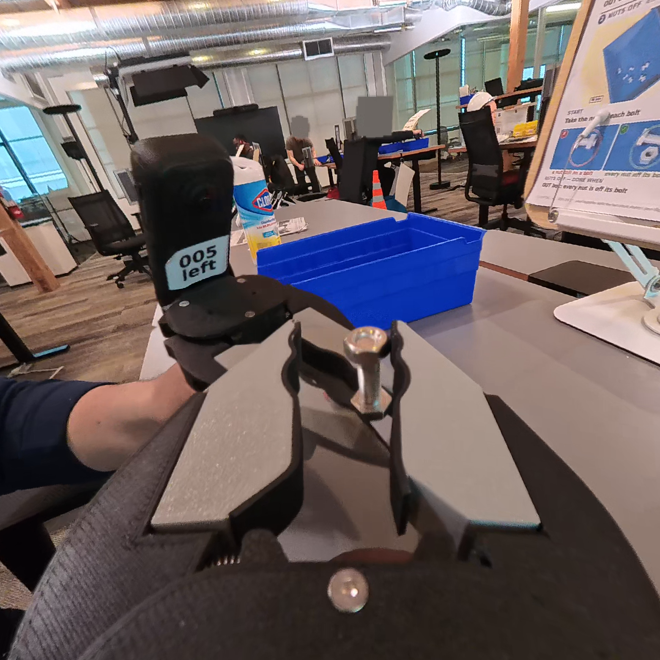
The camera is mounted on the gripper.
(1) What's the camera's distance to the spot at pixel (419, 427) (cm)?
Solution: About 8.0 cm.
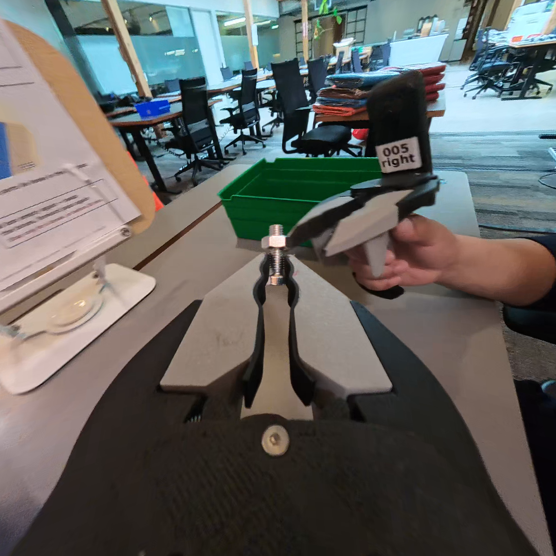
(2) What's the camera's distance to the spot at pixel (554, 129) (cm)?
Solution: About 295.3 cm.
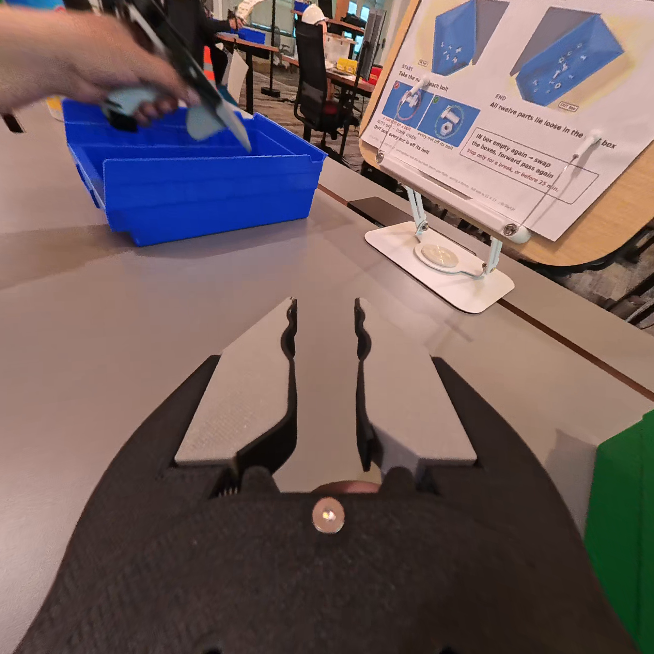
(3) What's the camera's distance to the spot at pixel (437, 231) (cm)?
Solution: About 55.3 cm.
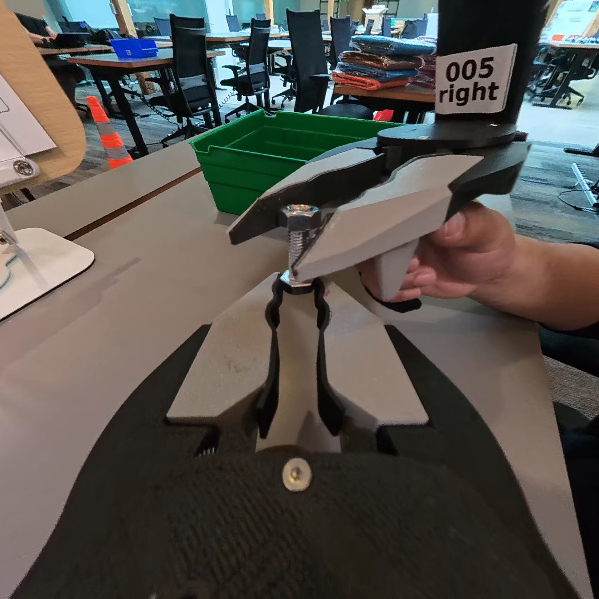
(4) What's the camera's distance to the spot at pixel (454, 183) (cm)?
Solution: About 9.3 cm.
